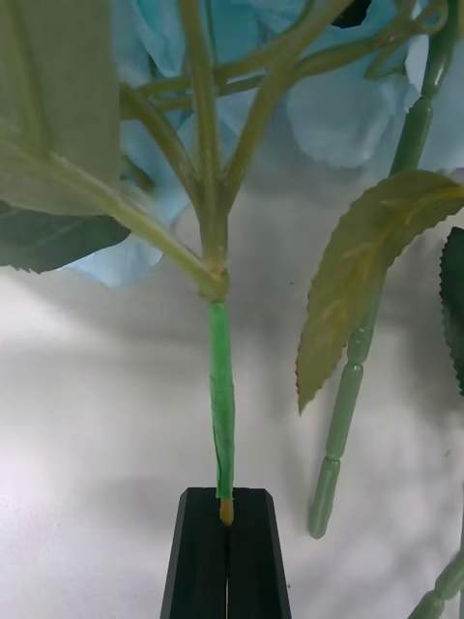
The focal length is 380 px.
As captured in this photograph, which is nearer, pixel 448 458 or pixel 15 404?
pixel 15 404

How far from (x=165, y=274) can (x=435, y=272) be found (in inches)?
3.55

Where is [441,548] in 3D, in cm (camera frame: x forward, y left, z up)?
(13.6, -7.7, -8.7)

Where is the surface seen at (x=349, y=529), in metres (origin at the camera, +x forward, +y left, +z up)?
(0.129, -0.041, -0.076)

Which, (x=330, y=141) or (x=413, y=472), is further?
(x=413, y=472)

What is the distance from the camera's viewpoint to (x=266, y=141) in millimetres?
116

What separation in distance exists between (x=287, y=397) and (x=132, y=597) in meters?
0.079

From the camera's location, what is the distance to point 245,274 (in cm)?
11.7

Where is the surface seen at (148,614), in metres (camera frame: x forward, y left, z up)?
(0.119, 0.026, -0.097)

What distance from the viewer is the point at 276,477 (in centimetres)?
12.3

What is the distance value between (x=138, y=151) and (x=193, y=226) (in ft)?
0.086

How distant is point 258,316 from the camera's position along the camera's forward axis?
0.119 meters

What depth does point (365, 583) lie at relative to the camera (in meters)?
0.132

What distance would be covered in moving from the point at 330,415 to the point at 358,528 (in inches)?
1.68

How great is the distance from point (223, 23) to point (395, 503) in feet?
0.534

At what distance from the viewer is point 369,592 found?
132mm

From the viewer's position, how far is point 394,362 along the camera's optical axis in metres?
0.128

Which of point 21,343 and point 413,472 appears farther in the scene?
point 413,472

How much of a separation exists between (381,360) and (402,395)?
0.59 inches

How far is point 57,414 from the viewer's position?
0.111m

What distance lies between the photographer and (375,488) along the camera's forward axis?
130mm
